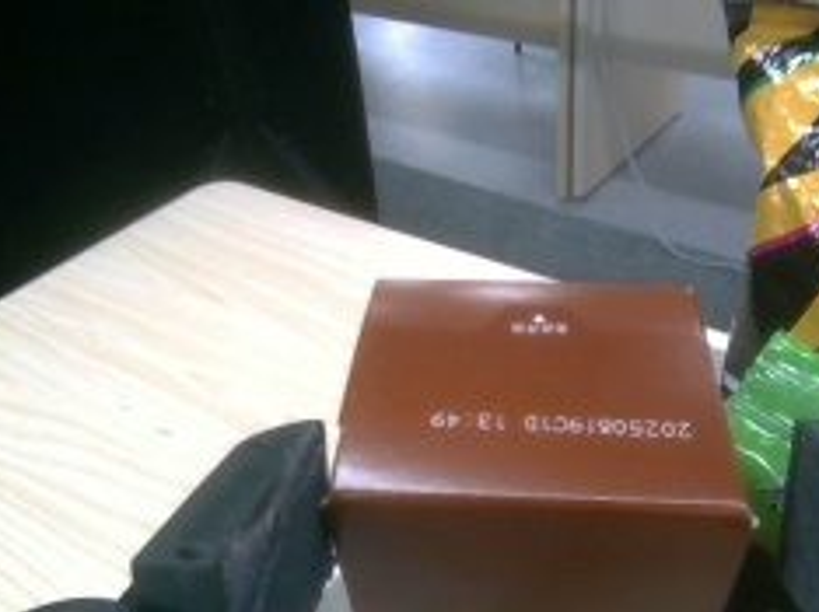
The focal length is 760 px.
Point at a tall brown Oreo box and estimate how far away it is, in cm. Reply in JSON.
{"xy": [544, 519], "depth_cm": 8.2}
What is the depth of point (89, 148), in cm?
117.2
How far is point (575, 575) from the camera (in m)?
0.09
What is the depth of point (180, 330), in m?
0.44
